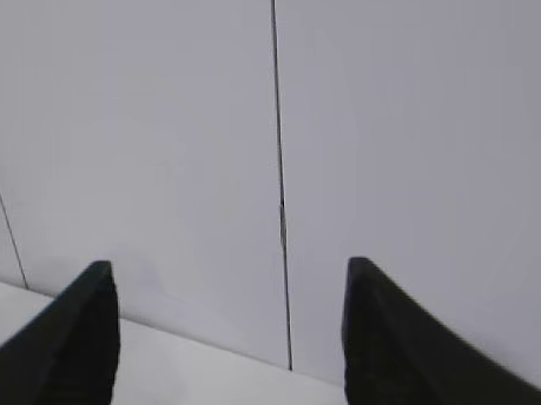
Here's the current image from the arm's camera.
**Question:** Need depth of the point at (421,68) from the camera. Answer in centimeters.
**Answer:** about 41.1 cm

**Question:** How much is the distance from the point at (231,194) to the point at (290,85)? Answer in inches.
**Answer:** about 5.2 in

